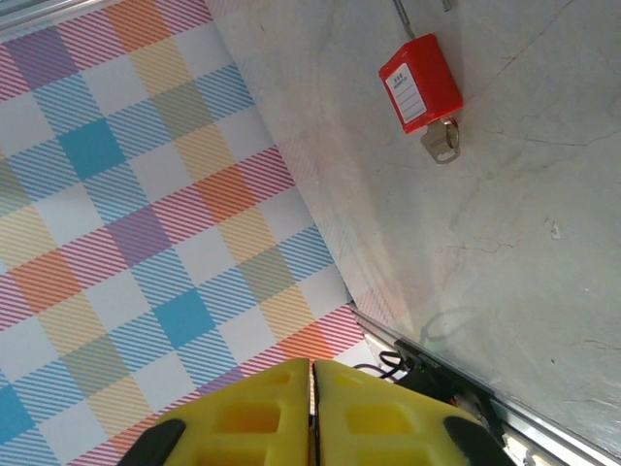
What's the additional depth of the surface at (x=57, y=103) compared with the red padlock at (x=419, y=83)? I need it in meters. 0.452 m.
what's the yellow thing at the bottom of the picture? the gripper's fingers
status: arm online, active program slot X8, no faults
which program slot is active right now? the active program slot is X8.
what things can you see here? a red padlock with a key, a checkered covering, a grey surface, some dark cables and yellow gripper fingers
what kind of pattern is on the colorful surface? it has a multicolored checkered pattern with some striped squares.
